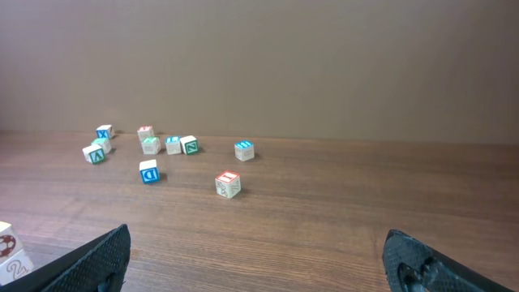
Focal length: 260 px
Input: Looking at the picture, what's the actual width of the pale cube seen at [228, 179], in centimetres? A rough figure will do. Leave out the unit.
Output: 4
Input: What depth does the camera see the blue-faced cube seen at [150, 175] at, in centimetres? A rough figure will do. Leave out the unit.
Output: 48
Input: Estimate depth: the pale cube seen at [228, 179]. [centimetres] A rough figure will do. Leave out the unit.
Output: 43
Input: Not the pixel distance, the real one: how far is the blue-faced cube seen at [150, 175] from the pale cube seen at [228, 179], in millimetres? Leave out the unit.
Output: 160
